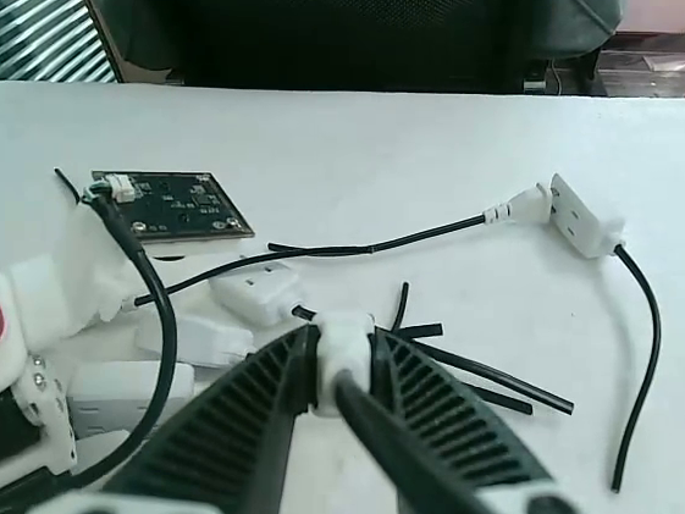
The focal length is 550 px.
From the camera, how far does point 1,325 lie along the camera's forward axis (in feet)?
0.514

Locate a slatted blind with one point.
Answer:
(27, 22)

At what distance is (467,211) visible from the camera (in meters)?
0.343

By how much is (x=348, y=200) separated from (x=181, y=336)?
153 millimetres

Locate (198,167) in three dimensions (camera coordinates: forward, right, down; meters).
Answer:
(0.404, -0.104, -0.064)

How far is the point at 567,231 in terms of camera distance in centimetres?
30.9

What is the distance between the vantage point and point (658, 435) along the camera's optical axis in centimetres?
22.8

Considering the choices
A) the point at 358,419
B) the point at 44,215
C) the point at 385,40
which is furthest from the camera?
the point at 385,40

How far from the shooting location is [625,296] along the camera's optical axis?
28.3cm

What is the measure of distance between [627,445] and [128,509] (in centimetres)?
21.2

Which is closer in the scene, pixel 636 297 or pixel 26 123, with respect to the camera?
pixel 636 297

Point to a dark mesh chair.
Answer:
(333, 29)

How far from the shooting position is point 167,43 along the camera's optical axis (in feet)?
2.401

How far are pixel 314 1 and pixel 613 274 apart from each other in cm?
45.2

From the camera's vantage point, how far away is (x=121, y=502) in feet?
0.246

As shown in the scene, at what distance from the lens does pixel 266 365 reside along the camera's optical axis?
0.115 metres

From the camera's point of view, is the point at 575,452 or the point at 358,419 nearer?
the point at 358,419

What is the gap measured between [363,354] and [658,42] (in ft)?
6.784

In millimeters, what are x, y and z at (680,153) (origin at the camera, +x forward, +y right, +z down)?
(373, 234, -72)
